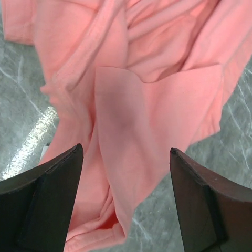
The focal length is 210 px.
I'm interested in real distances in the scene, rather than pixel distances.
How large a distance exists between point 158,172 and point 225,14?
215mm

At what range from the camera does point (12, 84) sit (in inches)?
8.76

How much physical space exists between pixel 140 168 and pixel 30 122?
13.3 centimetres

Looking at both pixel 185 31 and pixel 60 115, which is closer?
pixel 60 115

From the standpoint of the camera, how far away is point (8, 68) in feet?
0.724

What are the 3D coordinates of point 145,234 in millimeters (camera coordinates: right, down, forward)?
(26, 144, 270)

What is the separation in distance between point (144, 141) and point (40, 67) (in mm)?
141

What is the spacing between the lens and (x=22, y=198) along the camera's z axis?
2.85 inches

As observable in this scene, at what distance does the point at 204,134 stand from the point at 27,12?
0.244 m

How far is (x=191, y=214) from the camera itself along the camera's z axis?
0.093 meters

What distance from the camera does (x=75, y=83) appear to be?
203 mm

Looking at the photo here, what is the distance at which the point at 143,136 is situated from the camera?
235 mm

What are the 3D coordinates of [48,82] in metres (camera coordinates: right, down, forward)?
(-0.074, -0.042, 0.200)

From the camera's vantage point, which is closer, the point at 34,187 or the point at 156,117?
the point at 34,187

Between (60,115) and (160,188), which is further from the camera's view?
(160,188)

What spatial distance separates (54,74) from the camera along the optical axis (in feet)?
0.642

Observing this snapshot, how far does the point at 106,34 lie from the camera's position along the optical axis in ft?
0.679
